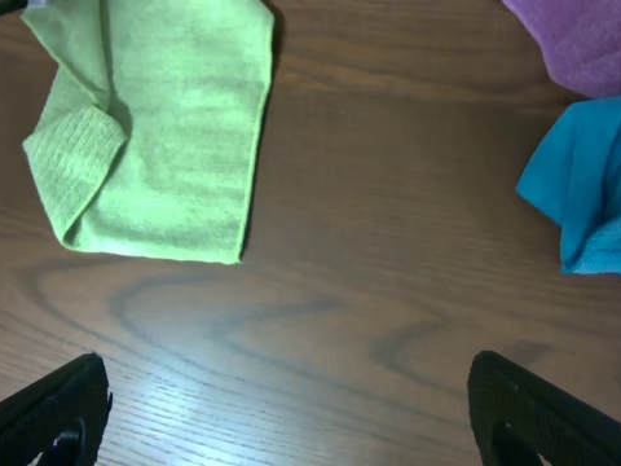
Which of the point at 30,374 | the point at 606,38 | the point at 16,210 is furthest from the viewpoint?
the point at 16,210

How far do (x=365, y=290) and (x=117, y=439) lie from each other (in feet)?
0.815

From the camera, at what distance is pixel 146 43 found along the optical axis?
40.2 centimetres

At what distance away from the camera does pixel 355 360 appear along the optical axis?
33.8 cm

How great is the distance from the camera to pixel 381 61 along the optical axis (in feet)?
1.224

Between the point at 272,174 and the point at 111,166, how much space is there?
6.10 inches

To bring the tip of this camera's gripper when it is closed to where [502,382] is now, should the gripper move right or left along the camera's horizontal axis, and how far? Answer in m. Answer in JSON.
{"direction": "right", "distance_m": 0.044}

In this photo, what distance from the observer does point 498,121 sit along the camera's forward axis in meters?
0.354

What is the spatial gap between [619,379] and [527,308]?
3.01 inches

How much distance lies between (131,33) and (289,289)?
300 mm

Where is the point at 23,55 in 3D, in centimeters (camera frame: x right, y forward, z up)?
(-30.2, 41.8, 18.8)

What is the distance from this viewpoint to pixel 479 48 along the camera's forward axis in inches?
14.37

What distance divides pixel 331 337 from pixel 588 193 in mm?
211

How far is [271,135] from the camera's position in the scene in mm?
374

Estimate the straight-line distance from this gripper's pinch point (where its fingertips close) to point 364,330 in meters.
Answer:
0.255

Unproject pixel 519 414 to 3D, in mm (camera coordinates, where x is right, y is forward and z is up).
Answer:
(38, 79, -33)

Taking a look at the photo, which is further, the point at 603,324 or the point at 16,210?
the point at 16,210

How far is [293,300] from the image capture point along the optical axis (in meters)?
0.350

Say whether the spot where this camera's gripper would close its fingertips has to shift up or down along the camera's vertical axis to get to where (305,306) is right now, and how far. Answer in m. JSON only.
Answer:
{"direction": "down", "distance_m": 0.026}

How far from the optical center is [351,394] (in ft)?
1.097

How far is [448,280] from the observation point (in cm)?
34.0

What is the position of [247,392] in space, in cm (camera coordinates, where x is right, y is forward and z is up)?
(-5.2, 34.3, -13.2)

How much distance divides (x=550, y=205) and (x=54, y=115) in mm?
446

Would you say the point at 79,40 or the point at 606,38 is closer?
the point at 606,38

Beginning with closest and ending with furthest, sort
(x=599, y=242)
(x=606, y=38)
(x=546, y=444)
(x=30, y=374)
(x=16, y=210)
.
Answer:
(x=546, y=444)
(x=599, y=242)
(x=606, y=38)
(x=30, y=374)
(x=16, y=210)

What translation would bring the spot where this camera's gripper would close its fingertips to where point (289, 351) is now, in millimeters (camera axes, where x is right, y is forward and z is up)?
(-11, 250, -63)

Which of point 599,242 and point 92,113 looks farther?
point 92,113
